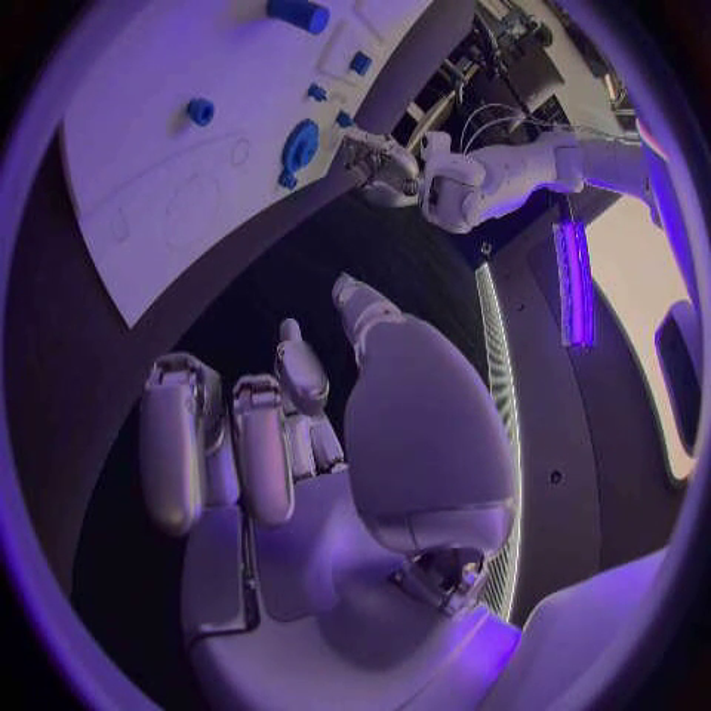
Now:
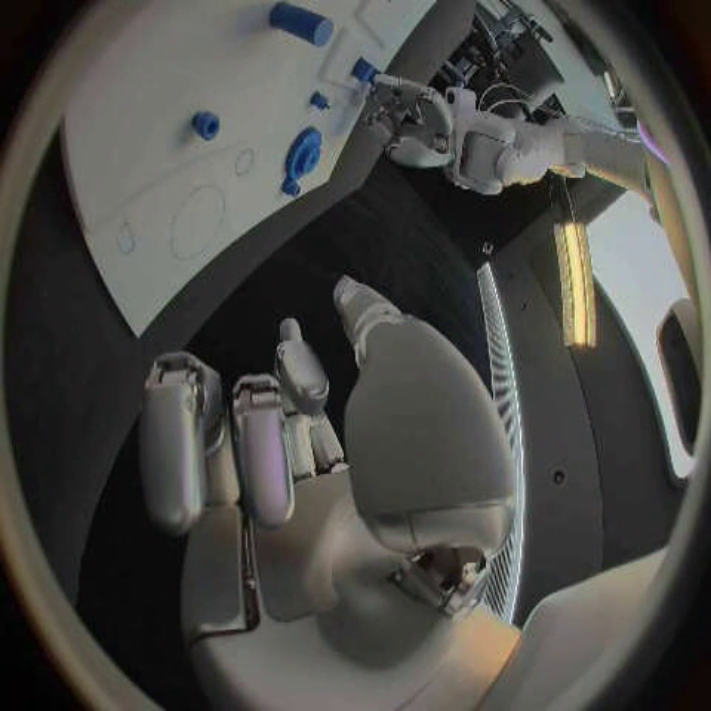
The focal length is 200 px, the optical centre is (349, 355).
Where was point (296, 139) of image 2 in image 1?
[293, 131]
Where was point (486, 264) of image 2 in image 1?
[485, 264]
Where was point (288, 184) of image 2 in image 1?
[284, 176]
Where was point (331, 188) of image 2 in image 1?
[328, 183]
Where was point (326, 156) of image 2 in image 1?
[323, 150]
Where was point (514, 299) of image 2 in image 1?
[513, 300]
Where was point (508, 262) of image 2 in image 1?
[507, 263]
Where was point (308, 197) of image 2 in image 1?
[306, 191]
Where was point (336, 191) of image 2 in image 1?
[334, 187]
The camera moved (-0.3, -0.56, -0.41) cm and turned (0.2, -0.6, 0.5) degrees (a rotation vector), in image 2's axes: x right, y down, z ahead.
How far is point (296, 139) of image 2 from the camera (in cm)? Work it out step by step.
Same point in image 1: (293, 131)
Lens distortion: too large to triangulate
Estimated depth ≈ 17.8 cm
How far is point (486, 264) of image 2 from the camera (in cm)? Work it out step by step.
Same point in image 1: (485, 264)
Lens distortion: too large to triangulate
Estimated depth ≈ 243.0 cm
